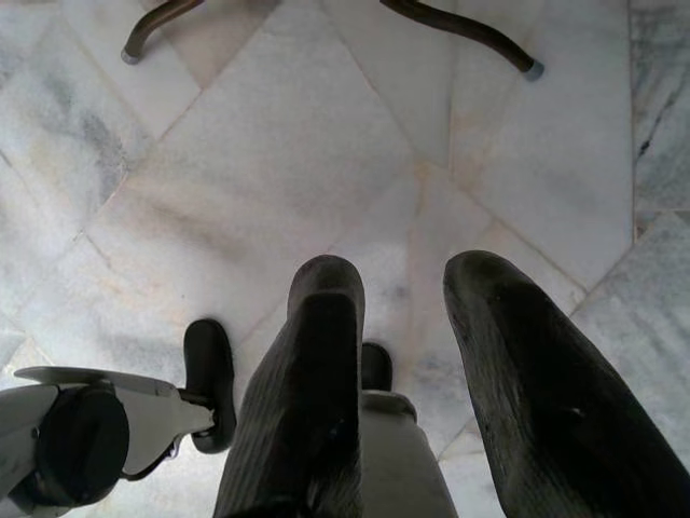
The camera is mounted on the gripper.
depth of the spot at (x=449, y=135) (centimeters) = 65.2
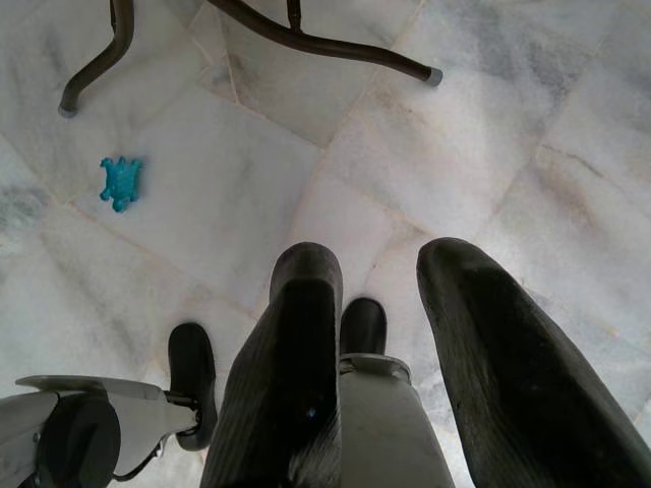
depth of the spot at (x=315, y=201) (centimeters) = 65.4
